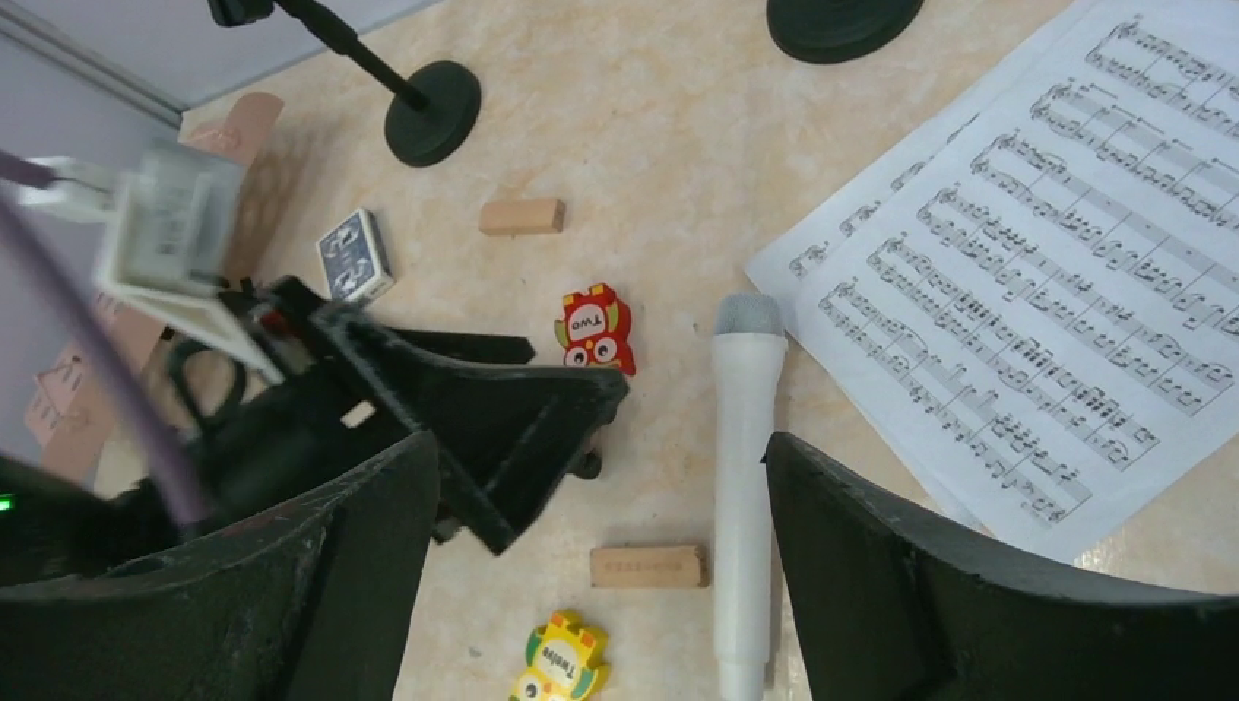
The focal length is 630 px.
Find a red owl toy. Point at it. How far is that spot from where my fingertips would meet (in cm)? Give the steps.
Where the fingertips would meet: at (603, 442), depth ~ 14.9 cm
Red owl toy: at (595, 324), depth ~ 45.3 cm
Ahead = object depth - fingertip depth = 45.3 - 14.9 = 30.4 cm
Right of the fingertips ~ -1.4 cm
Down from the fingertips ~ -4.2 cm
Total distance = sqrt(ahead**2 + right**2 + down**2) = sqrt(30.4**2 + (-1.4)**2 + (-4.2)**2) = 30.7 cm
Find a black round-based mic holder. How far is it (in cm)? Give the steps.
Position in the image: (823, 29)
Opposite edges: (770, 32), (899, 32)
Span in pixels = 899 - 770 = 129 px
Actual span ~ 8.8 cm
Distance = focal length * actual span / span in pixels = 630 * 8.8 / 129 = 43.0 cm
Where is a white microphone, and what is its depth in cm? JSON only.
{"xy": [750, 343], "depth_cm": 37.2}
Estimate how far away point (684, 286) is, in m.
0.45
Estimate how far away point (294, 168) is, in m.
0.70
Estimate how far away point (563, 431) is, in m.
0.24
